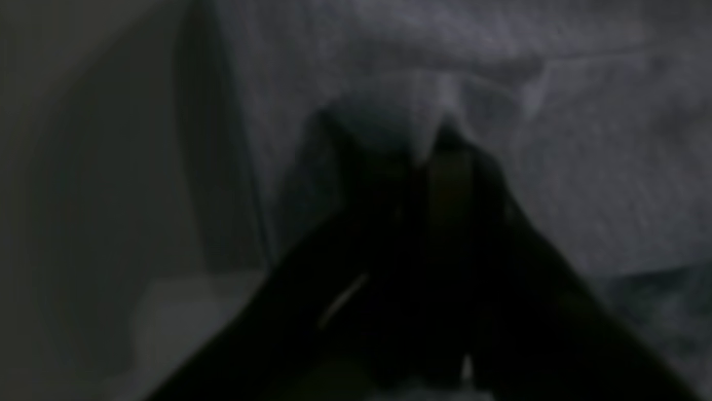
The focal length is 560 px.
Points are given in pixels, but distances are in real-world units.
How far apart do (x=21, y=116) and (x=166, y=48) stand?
0.122ft

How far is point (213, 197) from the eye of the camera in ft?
0.480

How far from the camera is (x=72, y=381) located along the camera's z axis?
14.8cm

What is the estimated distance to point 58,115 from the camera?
145 millimetres

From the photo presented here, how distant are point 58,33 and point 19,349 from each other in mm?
77

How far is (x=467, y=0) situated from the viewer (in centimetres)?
13.6

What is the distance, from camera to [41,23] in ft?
0.477

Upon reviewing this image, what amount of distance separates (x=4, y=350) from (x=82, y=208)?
39 millimetres

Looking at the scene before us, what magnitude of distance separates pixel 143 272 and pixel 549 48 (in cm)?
11.8

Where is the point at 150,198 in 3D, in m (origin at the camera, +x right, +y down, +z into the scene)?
(-0.050, 0.000, 0.146)

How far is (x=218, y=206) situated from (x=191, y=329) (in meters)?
0.032

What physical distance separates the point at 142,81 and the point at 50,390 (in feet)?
0.259

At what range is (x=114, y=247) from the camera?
0.147 m

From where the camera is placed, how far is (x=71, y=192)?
0.146m

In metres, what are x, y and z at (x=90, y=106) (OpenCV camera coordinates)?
(-0.062, -0.022, 0.145)

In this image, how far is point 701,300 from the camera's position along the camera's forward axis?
0.151 metres

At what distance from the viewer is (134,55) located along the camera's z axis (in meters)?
0.145

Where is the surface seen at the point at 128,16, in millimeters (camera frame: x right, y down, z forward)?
(-54, -44, 145)
